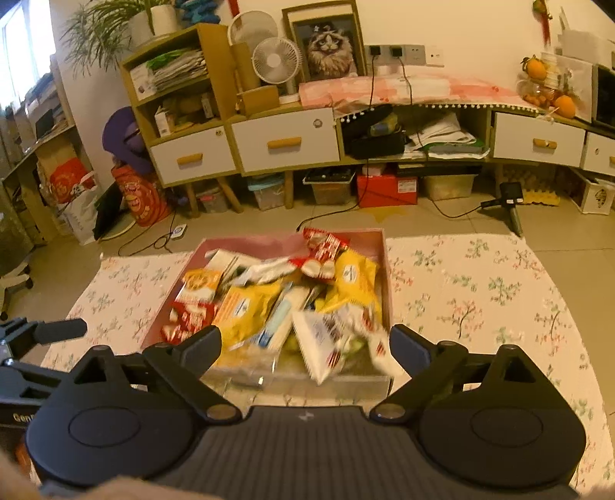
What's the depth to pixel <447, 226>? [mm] 900
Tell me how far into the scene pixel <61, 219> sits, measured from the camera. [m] 1.285
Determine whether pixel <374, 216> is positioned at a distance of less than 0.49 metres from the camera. no
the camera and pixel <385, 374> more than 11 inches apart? no
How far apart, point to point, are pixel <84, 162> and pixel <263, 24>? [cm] 143.3
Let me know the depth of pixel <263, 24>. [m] 0.840
